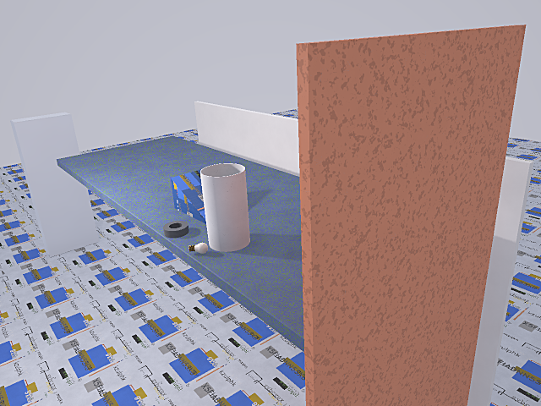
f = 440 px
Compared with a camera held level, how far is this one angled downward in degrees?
22°
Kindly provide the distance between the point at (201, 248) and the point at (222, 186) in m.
0.150 m
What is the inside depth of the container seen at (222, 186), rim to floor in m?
0.175 m
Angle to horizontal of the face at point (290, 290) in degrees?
0°
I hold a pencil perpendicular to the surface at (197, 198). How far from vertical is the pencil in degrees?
27°
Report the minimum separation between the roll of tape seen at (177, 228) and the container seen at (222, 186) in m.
0.074 m
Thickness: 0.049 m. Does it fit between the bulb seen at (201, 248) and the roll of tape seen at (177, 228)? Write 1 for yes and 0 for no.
1
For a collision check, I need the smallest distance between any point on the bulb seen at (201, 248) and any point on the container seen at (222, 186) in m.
0.013 m
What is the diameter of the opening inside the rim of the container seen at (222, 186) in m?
0.095 m
